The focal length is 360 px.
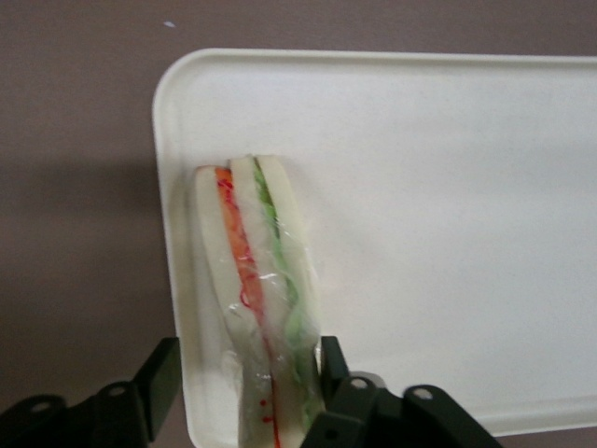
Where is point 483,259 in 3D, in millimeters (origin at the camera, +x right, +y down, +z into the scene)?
(124, 21, 244)

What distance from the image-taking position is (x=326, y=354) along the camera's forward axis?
0.138 meters

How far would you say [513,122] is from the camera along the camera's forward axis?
223mm

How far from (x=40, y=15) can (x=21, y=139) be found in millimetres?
63

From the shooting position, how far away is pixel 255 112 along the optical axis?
203mm

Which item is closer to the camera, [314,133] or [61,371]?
[314,133]

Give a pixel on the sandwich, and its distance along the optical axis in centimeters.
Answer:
(263, 309), 15.4 centimeters

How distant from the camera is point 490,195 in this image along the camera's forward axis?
23.3 centimetres

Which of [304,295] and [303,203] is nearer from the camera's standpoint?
[304,295]

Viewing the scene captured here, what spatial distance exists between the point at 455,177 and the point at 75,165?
0.225 m

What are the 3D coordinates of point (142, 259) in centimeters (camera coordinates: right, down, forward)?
(-9.6, 1.8, 21.8)

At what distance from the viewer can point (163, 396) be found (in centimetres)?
12.9

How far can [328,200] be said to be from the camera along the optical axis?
0.221 m

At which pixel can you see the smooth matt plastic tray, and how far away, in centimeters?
(448, 187), 22.8 centimeters

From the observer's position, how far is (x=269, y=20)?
193 millimetres

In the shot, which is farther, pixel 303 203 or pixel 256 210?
pixel 303 203

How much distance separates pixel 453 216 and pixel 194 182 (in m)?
0.163

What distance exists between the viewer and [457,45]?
0.681 feet

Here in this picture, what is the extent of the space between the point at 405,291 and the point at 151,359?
0.548 ft
